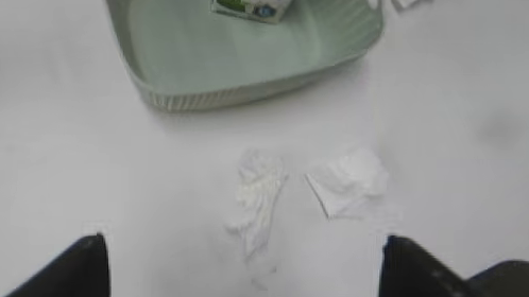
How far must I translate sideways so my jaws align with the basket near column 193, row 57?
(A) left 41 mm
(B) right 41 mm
A
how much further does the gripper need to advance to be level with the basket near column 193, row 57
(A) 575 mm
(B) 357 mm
B
